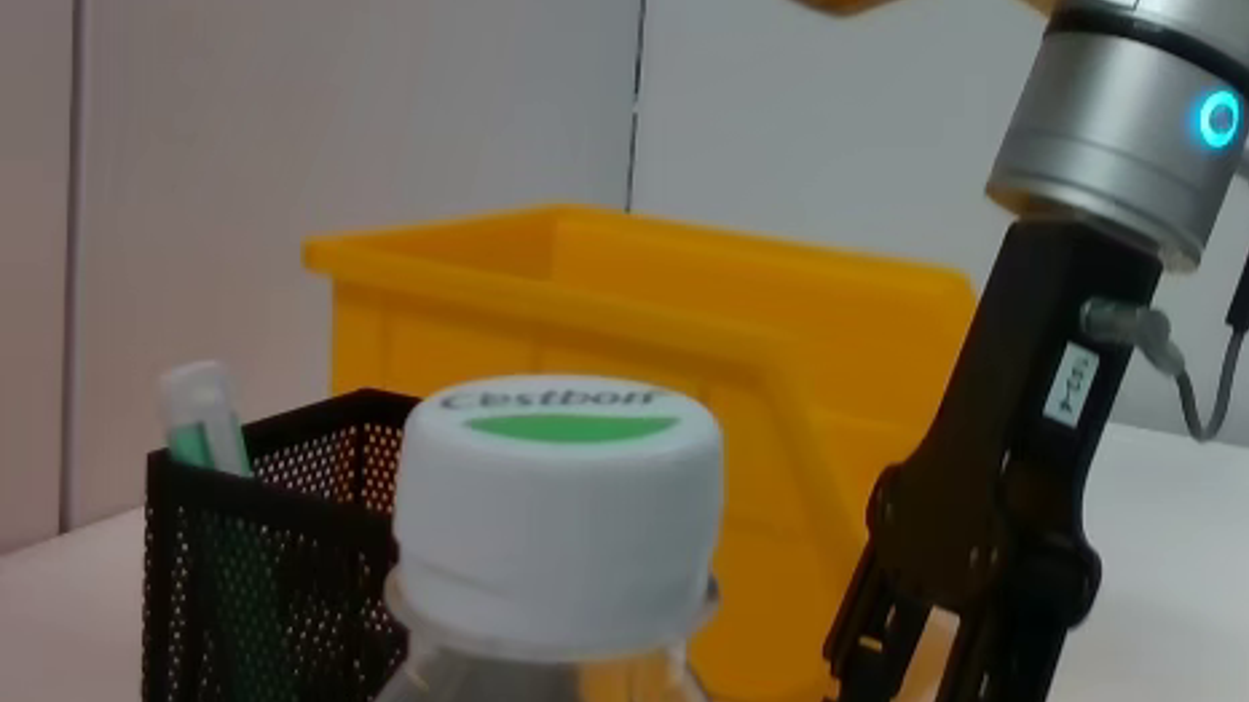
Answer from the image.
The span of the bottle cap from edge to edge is 1.2 inches.
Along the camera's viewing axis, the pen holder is 13.5 inches out.
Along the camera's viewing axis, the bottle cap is 5.9 inches out.
